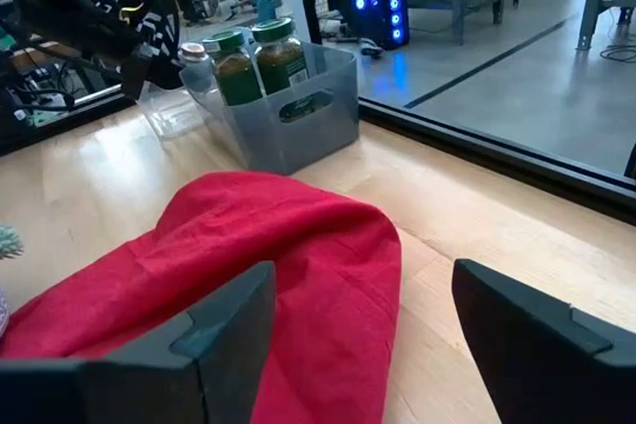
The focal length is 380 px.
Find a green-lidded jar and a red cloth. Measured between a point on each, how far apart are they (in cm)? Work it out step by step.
Green-lidded jar: pixel (224, 45), depth ≈ 41.9 cm
Red cloth: pixel (282, 219), depth ≈ 21.9 cm
Gap across the image ≈ 21.0 cm
Depth gap = 41.9 - 21.9 = 20.0 cm
Straight-line distance = √(gap across the image² + depth gap²) = √(21.0² + 20.0²) = 29.0 cm
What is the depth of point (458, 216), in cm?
28.3
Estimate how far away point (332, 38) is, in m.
3.659
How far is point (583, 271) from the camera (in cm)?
22.5
